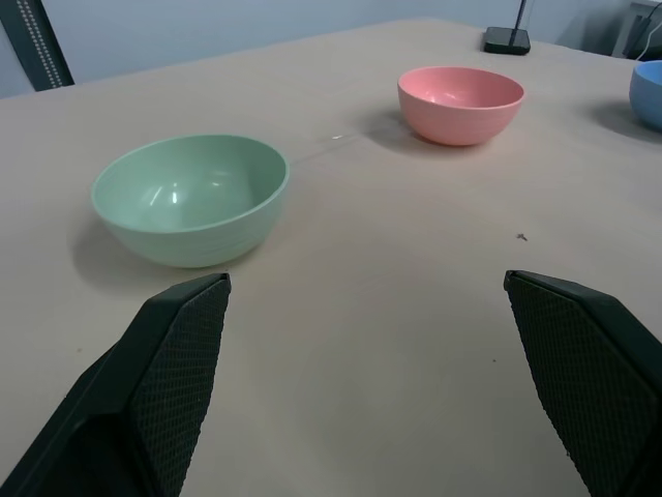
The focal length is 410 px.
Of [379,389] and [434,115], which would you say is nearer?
[379,389]

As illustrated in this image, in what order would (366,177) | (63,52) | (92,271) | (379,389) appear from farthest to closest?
(63,52) → (366,177) → (92,271) → (379,389)

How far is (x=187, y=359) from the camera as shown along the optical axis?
2.88 inches

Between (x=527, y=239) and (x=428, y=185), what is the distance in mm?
99

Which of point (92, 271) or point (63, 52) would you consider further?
point (63, 52)

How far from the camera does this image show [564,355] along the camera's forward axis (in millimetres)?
78

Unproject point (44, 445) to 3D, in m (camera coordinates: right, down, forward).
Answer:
(-0.039, 0.026, 0.054)

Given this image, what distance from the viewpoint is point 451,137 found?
0.407 m

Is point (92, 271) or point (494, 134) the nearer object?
point (92, 271)

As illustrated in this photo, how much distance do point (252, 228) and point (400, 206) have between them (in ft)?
0.451

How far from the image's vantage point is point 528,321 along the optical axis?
0.093 metres

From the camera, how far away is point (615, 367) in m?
0.064

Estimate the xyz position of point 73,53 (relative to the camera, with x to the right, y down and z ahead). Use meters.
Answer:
(-0.451, -0.346, 0.703)

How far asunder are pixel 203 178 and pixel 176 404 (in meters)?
0.298

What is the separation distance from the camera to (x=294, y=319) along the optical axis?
24.8 cm

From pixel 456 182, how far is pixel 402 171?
0.167ft

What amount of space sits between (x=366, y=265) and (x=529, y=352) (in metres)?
0.195

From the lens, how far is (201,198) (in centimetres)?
33.3

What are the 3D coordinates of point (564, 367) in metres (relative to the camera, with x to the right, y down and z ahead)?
(0.045, 0.023, 0.078)

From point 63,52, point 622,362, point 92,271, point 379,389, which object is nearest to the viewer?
point 622,362

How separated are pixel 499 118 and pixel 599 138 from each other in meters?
0.146

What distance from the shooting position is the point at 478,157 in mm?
407

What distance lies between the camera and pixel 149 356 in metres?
0.062
